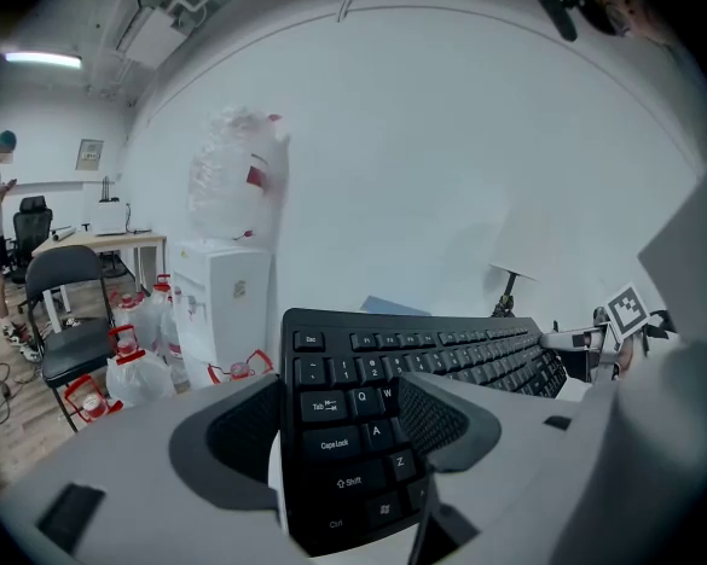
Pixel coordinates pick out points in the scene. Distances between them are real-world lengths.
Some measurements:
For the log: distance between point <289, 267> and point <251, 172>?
37.4 cm.

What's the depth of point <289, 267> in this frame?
69.9 cm.

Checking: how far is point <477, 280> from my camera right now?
51.7 cm.

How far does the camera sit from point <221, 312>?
51.3 cm.

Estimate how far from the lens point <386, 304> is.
58.7 cm.

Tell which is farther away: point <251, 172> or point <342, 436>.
Point <251, 172>.

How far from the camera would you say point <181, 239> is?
49.0 cm.

